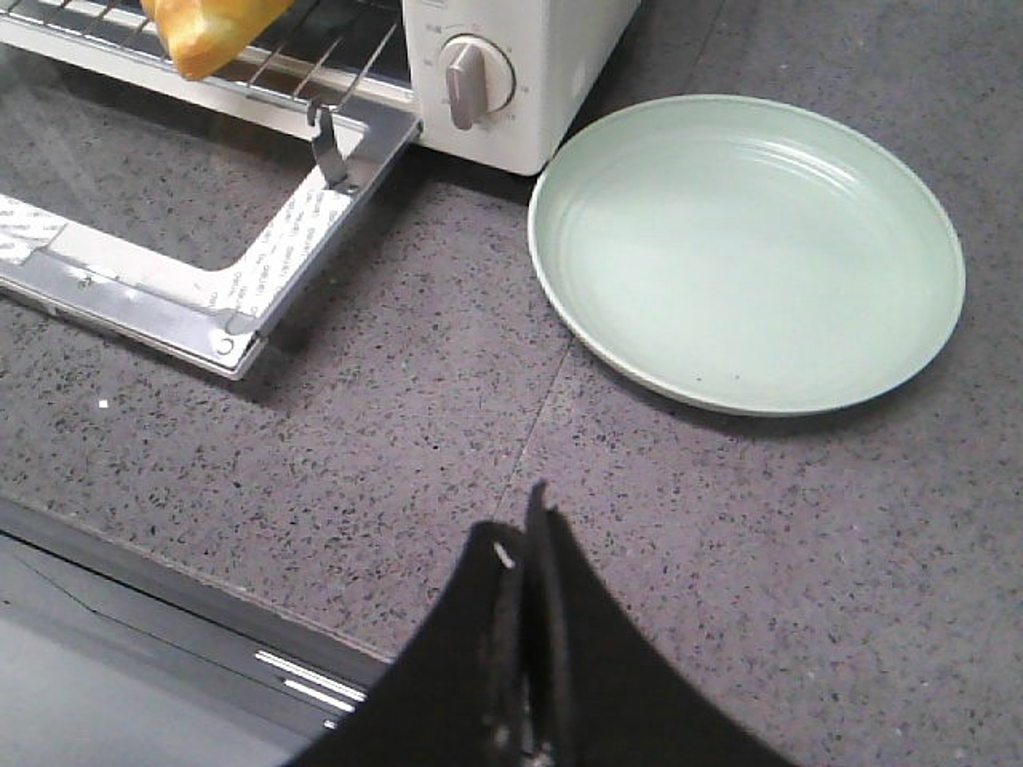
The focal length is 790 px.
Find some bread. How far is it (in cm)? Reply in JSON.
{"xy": [203, 32], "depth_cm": 33.3}
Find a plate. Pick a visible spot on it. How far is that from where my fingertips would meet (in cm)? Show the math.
Where the fingertips would meet: at (526, 580), depth ≈ 11.7 cm
Plate: at (747, 256), depth ≈ 38.5 cm
Forward = object depth - fingertip depth = 38.5 - 11.7 = 26.8 cm
Right of the fingertips ≈ 11.4 cm
Down from the fingertips ≈ -8.5 cm
Distance = √(forward² + right² + down²) = √(26.8² + 11.4² + (-8.5)²) = 30.3 cm
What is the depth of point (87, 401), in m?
0.34
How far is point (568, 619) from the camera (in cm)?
8.4
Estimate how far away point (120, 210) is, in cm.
40.6
